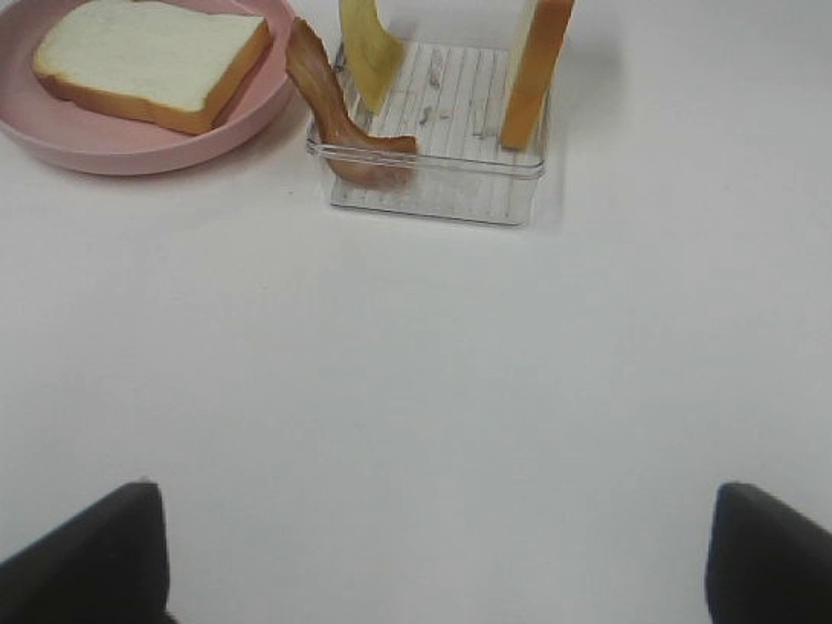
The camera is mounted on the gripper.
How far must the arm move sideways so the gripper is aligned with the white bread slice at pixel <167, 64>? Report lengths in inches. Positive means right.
-6.3

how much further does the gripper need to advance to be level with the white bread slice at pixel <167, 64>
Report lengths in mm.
408

